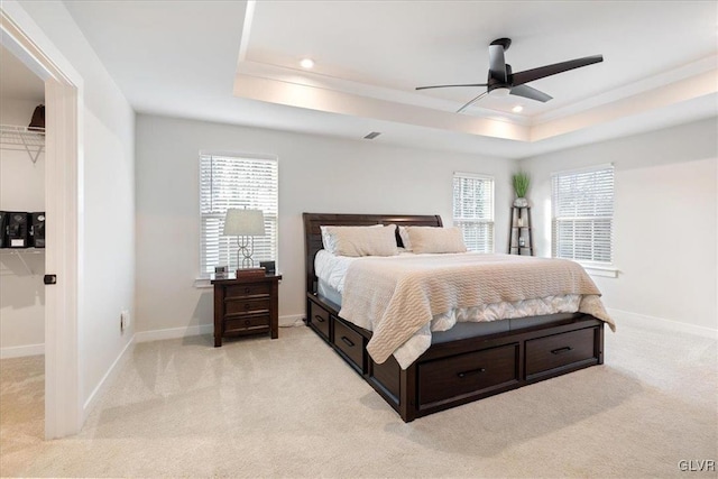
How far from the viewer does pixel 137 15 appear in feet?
6.23

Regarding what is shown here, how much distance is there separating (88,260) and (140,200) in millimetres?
1604

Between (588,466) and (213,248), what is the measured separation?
369cm

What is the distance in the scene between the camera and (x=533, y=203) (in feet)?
18.4

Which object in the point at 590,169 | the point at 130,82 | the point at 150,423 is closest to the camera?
the point at 150,423

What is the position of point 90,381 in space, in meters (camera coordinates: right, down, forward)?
(-1.72, 0.91, 2.13)

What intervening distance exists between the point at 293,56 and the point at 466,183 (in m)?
3.49

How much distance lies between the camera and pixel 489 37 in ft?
8.62

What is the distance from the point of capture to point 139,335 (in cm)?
344

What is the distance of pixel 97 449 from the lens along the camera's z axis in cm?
176

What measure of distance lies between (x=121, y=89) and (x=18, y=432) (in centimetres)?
255

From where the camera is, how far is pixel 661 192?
3.99 meters

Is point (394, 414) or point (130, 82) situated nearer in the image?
point (394, 414)

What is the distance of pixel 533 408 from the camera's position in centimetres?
216

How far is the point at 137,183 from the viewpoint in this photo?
345 centimetres

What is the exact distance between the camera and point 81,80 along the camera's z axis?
6.47ft

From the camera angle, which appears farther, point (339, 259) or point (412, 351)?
point (339, 259)

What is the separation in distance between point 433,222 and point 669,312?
2982 millimetres

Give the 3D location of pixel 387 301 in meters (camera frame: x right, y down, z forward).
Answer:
(0.20, 0.42, 2.26)

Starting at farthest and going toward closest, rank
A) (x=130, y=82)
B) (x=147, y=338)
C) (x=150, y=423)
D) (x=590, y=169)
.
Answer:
(x=590, y=169) > (x=147, y=338) > (x=130, y=82) > (x=150, y=423)

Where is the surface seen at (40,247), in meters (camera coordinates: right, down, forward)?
(-2.83, 0.07, 2.95)

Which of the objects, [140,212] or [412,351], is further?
[140,212]

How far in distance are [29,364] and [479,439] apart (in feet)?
12.2
